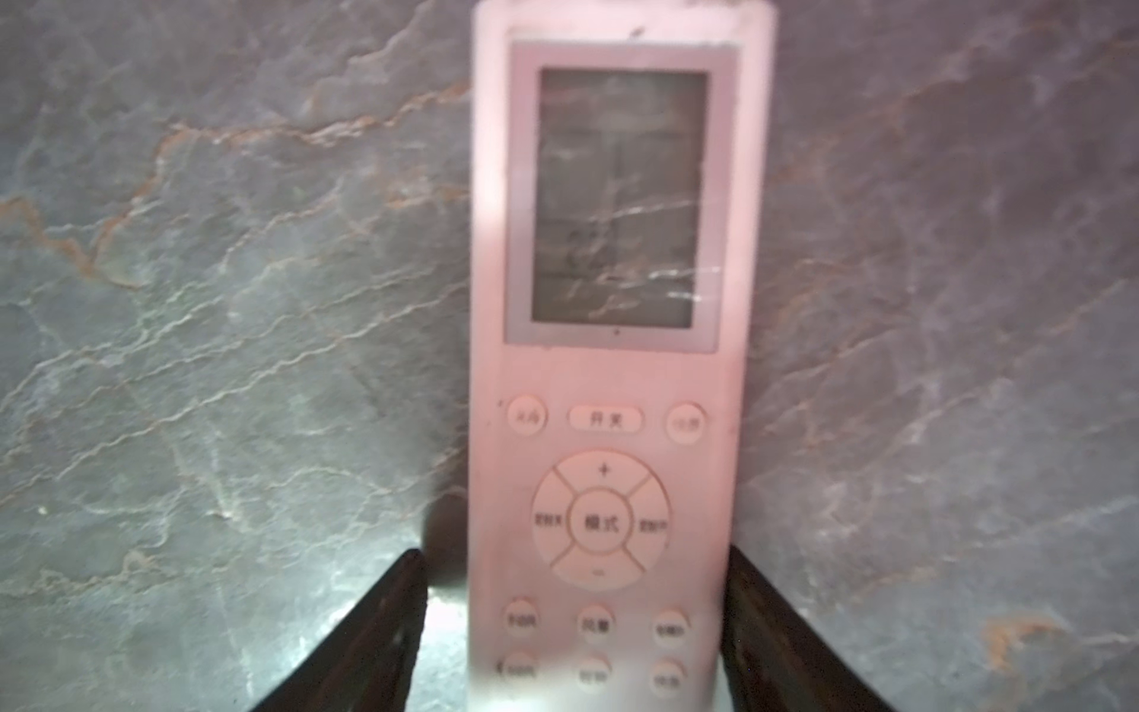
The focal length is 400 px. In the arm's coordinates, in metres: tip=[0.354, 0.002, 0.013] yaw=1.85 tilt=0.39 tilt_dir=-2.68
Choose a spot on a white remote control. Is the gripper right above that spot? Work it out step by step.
White remote control: at (638, 441)
Going straight down, the gripper lands at: (557, 574)
Error right in the picture ≈ 0.016 m
Error up in the picture ≈ 0.035 m
Picture right, in the arm's axes = (cos(yaw), sin(yaw)) = (cos(1.85), sin(1.85)) = (-0.276, 0.961)
Picture up, in the arm's axes = (-sin(yaw), cos(yaw)) = (-0.961, -0.276)
Move = error right * picture right + error up * picture up = 0.016 * (-0.276, 0.961) + 0.035 * (-0.961, -0.276) = (-0.038, 0.006) m
Goal = tip + move = (0.354, 0.002) + (-0.038, 0.006) = (0.316, 0.008) m
Length of the move = sqrt((-0.038)^2 + 0.006^2) = 0.038 m
Lined up (within 0.02 m)? 0.038 >= 0.02, so no
